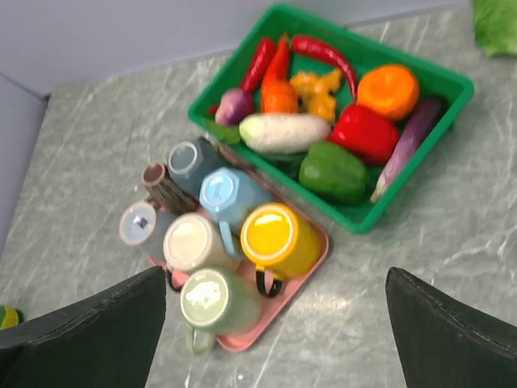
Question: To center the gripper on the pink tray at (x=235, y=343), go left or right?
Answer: left

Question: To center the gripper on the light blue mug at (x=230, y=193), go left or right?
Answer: left

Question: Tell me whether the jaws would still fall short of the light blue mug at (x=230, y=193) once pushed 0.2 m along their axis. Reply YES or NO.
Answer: YES

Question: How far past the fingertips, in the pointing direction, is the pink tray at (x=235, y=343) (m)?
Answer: approximately 0.144 m

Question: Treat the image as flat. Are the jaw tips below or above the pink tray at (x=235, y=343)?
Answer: above

